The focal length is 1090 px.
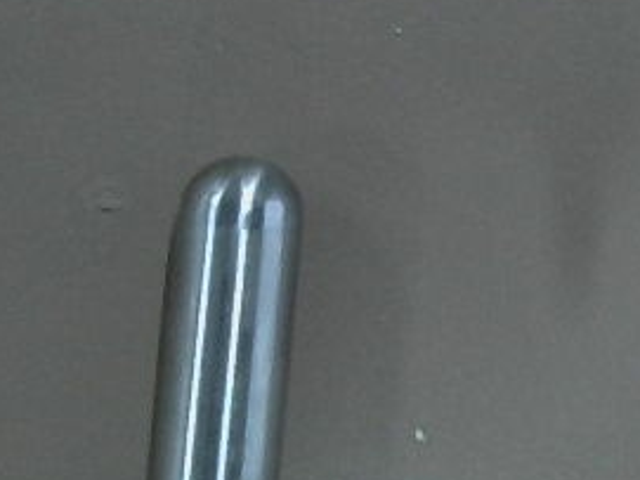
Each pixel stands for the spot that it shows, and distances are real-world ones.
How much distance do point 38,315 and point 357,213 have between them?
0.226 ft

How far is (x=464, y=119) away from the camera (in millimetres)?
227

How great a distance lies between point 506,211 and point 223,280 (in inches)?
2.46

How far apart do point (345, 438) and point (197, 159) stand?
0.220 feet

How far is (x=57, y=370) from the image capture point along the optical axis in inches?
9.12

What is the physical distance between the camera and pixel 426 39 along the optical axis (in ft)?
0.74

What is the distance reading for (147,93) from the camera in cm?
22.5

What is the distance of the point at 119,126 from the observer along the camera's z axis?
22.5 cm

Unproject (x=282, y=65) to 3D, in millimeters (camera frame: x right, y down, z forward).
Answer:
(-8, -36, 225)

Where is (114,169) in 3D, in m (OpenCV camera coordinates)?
(-0.042, -0.015, 0.227)

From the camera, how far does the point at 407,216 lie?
23.0 cm

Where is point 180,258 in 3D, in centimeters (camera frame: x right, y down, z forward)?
(-2.7, 0.4, 21.4)

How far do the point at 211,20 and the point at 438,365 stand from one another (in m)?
0.09

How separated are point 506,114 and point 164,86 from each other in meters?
0.07

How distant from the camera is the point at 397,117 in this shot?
0.23 m

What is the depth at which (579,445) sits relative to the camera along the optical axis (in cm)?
23.8

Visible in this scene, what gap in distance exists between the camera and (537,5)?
0.22m

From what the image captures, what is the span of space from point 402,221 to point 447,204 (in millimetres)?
10
